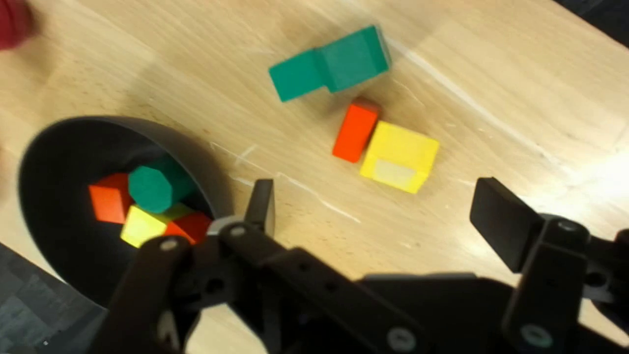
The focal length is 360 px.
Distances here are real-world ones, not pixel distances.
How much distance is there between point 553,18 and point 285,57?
16.7 centimetres

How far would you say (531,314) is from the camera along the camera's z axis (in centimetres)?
7.1

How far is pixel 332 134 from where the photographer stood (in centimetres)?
26.8

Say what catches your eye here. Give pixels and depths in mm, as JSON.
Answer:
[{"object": "faceted yellow block", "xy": [399, 155], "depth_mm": 224}]

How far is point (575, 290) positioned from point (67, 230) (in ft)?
1.144

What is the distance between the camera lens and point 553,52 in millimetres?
217

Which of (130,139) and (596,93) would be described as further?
(130,139)

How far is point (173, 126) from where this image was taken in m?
0.297

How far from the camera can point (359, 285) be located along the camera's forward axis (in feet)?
0.265

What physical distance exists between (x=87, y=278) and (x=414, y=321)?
0.329 m

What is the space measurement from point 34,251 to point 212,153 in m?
0.262

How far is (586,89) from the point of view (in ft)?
0.721

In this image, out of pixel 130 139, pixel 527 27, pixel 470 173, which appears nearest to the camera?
pixel 527 27

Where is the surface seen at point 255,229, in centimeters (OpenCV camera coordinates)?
(-1.9, 1.6, 11.5)

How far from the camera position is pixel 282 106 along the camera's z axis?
0.269 metres

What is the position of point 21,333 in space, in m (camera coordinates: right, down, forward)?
(-1.664, 0.873, 2.044)

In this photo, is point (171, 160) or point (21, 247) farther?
point (21, 247)

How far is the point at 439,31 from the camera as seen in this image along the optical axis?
0.746 feet
